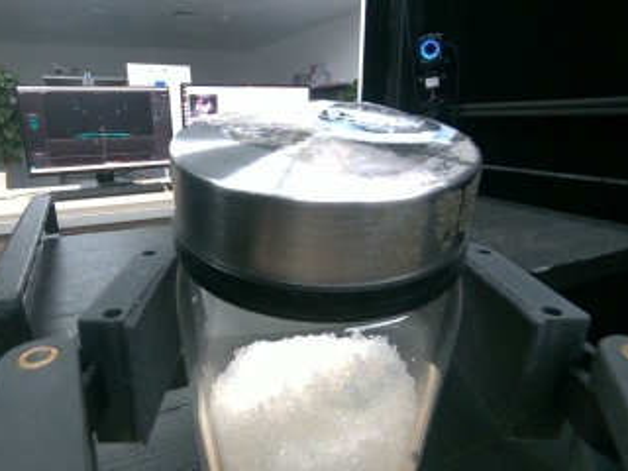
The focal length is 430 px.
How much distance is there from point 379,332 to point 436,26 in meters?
1.391

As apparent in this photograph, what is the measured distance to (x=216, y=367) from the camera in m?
0.076

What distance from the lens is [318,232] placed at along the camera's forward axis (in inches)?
2.43

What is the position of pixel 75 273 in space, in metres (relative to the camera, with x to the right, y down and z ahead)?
(-0.130, 0.021, 0.222)

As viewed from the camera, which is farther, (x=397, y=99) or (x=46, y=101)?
(x=46, y=101)

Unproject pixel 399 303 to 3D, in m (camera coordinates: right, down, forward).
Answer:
(0.013, 0.011, 0.069)

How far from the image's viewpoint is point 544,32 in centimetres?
106.5

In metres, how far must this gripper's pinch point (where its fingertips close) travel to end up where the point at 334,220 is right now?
0.054

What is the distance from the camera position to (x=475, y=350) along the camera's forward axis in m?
0.090

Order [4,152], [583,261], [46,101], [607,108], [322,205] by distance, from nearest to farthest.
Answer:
[322,205] < [583,261] < [607,108] < [46,101] < [4,152]

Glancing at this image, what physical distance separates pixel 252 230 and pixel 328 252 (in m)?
0.012

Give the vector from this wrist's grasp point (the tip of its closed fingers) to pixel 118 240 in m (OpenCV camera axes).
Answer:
(-0.134, -0.004, 0.167)

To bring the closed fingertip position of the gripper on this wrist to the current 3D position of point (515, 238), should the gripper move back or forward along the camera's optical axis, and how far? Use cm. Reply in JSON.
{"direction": "forward", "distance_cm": 17.8}

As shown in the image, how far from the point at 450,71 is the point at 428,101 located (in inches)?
3.76

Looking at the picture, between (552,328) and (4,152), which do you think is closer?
(552,328)

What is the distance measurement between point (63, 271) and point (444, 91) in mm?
1239

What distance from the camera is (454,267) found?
0.248 feet

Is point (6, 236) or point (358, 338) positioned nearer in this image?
point (358, 338)

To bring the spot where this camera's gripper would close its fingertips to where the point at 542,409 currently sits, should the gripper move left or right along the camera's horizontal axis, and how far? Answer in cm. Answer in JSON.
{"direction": "right", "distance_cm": 4.0}

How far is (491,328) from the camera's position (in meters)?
0.085

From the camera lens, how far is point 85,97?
1600mm

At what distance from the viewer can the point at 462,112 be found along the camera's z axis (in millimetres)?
1264

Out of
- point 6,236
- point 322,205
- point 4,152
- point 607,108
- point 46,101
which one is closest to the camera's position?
point 322,205

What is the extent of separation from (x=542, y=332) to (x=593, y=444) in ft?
0.056

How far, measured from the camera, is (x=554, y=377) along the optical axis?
77 mm

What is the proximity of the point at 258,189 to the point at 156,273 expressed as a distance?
0.034m

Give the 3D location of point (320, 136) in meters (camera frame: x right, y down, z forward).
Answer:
(0.001, -0.019, 0.080)
